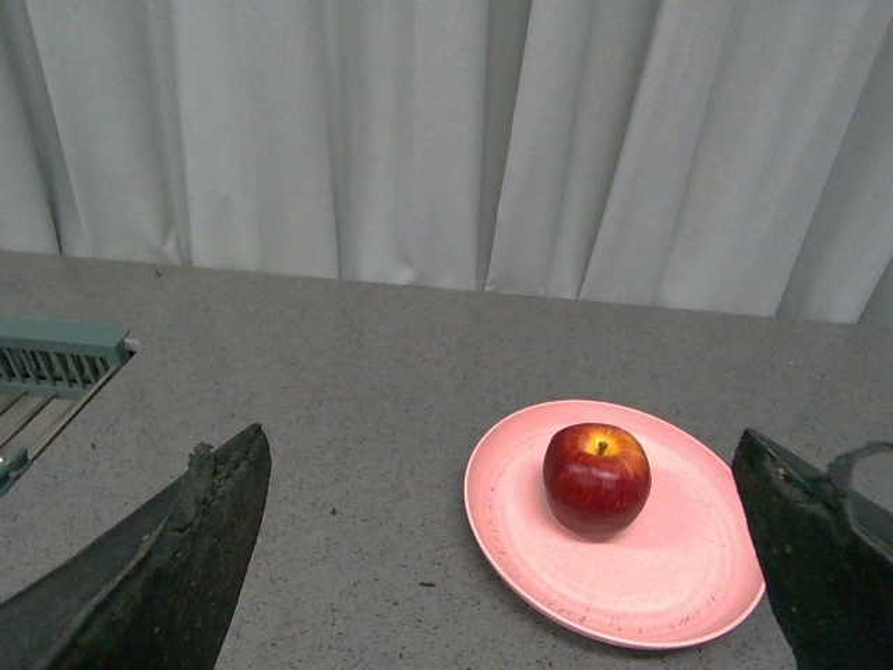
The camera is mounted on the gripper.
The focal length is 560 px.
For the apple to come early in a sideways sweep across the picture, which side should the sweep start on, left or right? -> right
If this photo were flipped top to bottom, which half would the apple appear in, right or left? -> right
